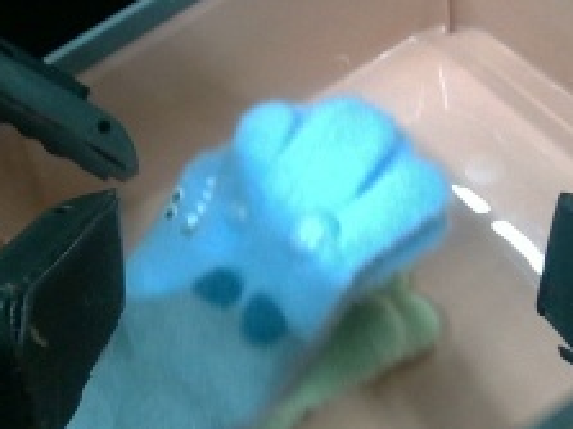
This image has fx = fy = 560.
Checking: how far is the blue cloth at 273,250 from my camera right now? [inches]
Maybe 6.1 in.
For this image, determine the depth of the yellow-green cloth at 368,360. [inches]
I'd say 6.6 in.
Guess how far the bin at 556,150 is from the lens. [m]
Approximately 0.227 m.
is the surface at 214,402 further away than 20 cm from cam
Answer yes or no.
no
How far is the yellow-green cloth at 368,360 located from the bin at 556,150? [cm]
About 12.4 cm apart.
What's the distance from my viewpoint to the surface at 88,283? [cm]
7.5 cm from the camera.
